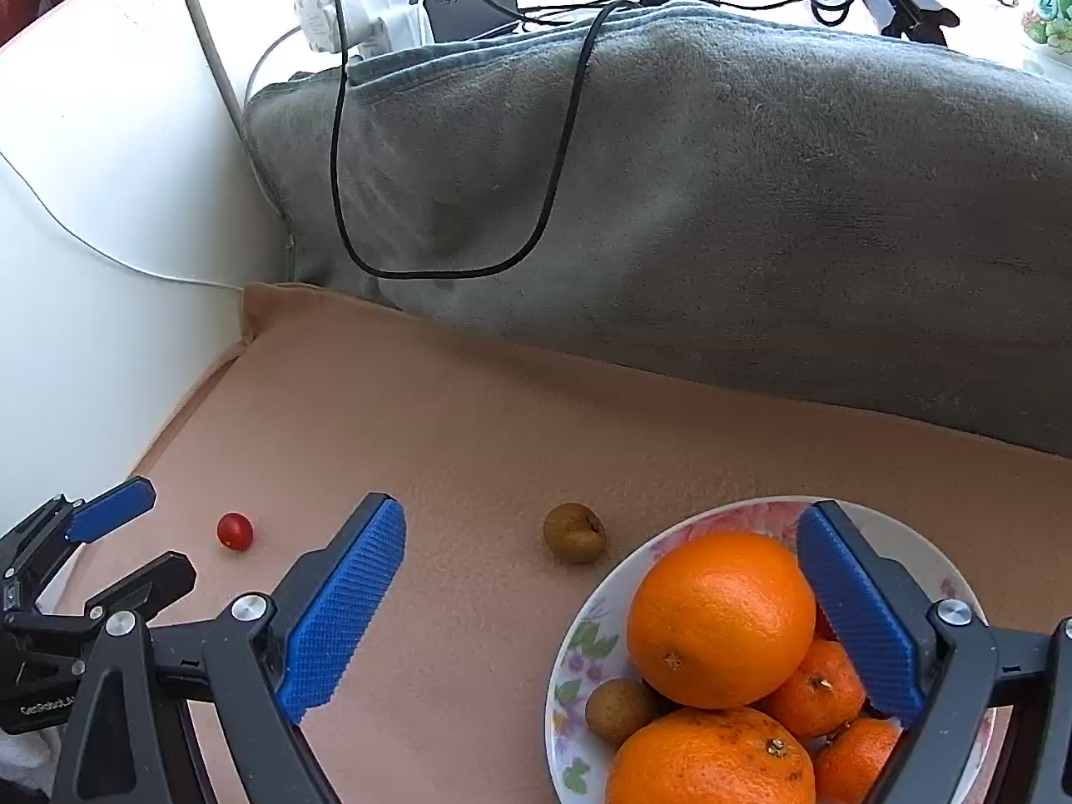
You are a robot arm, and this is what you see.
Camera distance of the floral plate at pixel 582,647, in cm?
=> 18.0 cm.
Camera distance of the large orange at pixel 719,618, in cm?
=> 13.2 cm.
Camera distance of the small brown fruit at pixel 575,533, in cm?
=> 22.1 cm.
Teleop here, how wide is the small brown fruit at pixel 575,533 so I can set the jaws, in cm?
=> 3.0 cm.
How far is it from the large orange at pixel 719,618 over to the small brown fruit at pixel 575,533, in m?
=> 0.100 m.
